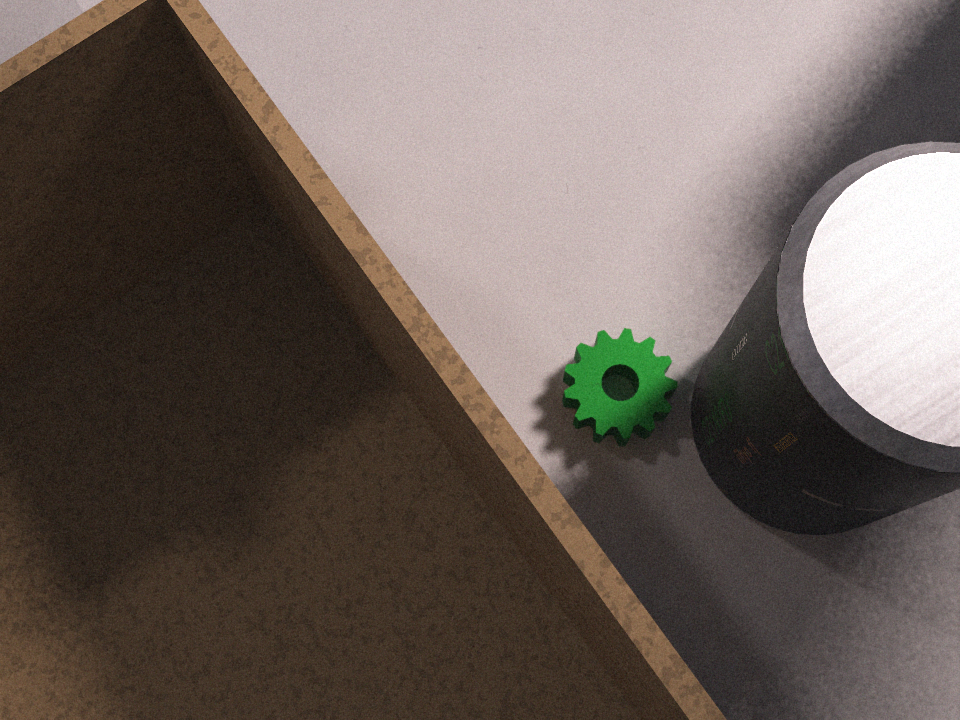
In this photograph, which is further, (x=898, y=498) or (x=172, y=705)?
(x=172, y=705)

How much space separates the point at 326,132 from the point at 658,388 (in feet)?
0.421

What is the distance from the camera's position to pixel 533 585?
336mm

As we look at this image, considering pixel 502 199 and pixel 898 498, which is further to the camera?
pixel 502 199

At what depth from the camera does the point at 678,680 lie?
8.50 inches

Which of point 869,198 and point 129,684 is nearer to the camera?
point 869,198

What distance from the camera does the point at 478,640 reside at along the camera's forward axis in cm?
33.2

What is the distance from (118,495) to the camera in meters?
0.344

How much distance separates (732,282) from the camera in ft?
1.176

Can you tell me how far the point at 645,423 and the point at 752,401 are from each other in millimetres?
69

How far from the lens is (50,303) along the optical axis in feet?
1.096

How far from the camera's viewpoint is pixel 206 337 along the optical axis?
0.355 metres

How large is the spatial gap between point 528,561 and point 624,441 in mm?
43

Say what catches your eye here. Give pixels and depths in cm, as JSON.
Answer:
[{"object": "gear", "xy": [625, 365], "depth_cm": 34.0}]

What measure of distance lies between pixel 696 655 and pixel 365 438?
0.109 metres

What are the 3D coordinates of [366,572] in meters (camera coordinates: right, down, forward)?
(-0.031, 0.059, 0.338)

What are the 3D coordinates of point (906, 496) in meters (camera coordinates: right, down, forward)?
(0.090, 0.029, 0.258)

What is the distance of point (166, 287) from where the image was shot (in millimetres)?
359
